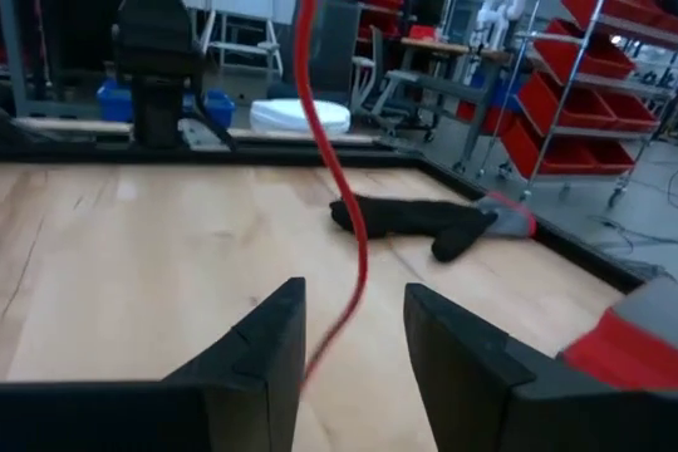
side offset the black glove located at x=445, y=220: right by 115 mm
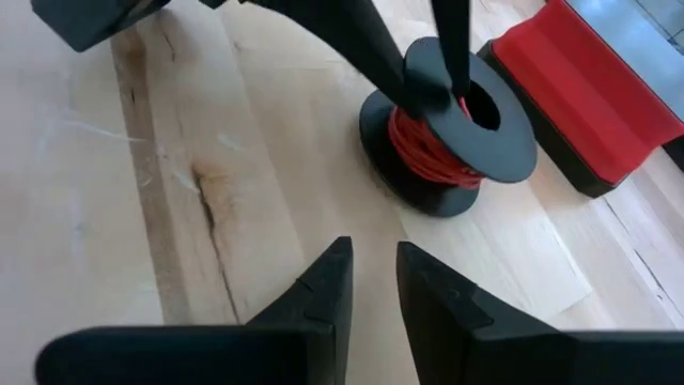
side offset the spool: right by 44 mm
